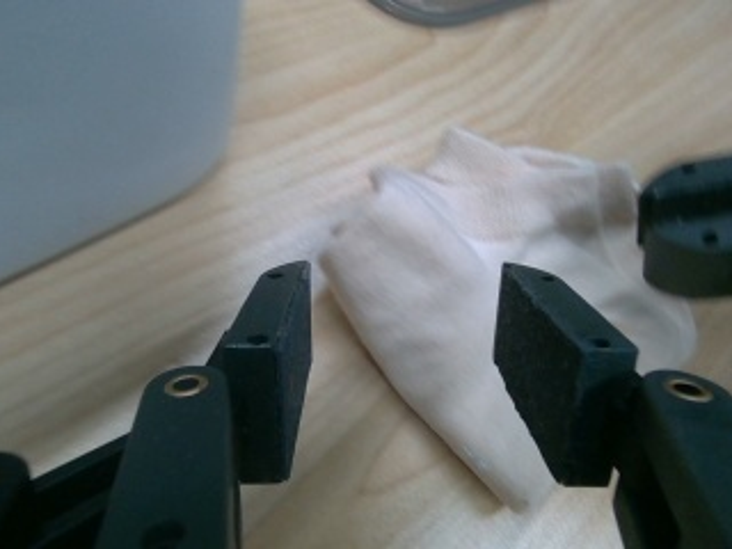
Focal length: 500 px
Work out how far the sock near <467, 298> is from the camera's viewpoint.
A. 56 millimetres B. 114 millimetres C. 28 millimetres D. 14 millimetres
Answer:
B
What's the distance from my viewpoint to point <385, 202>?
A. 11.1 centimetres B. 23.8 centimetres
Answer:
A
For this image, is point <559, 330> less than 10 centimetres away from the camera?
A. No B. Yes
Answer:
B
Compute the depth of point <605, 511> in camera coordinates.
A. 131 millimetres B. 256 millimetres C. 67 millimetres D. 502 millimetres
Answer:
A
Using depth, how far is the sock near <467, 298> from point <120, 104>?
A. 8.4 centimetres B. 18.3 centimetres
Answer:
A
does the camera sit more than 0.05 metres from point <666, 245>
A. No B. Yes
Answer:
B
